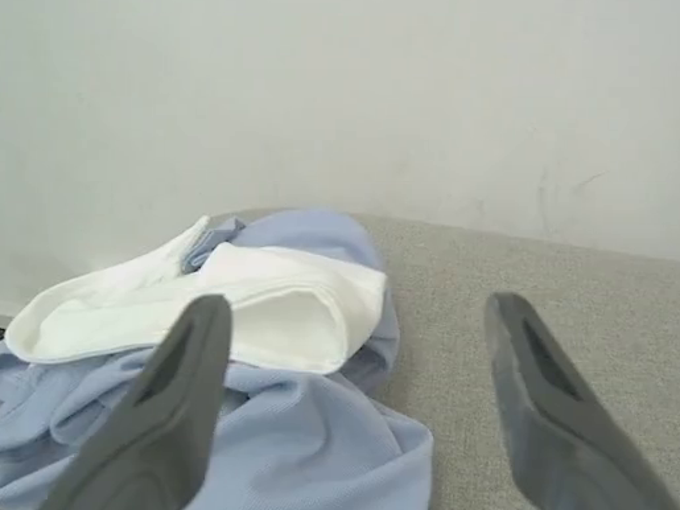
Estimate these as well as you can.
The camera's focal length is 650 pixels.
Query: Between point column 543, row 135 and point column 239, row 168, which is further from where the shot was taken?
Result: I think point column 239, row 168.
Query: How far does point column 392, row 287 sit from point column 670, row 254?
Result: About 14.1 in apart.
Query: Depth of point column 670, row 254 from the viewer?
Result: Roughly 24.7 in.
